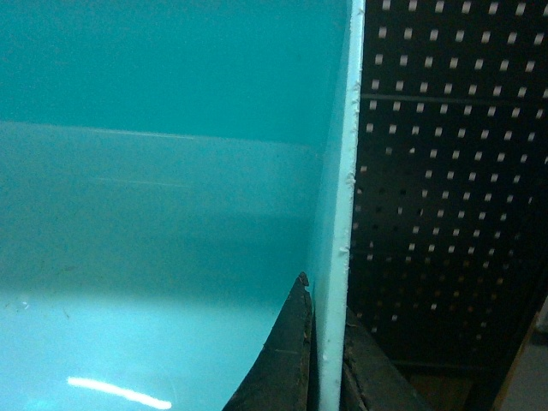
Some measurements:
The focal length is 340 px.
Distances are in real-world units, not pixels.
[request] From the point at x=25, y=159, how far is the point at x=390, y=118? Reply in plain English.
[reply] The distance of the point at x=25, y=159 from the point at x=390, y=118 is about 503 millimeters.
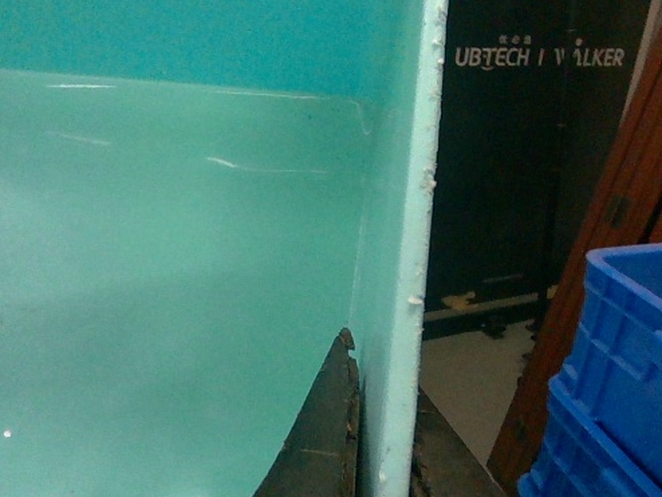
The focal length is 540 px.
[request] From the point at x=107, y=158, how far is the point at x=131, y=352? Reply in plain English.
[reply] The distance of the point at x=107, y=158 from the point at x=131, y=352 is about 68 millimeters.
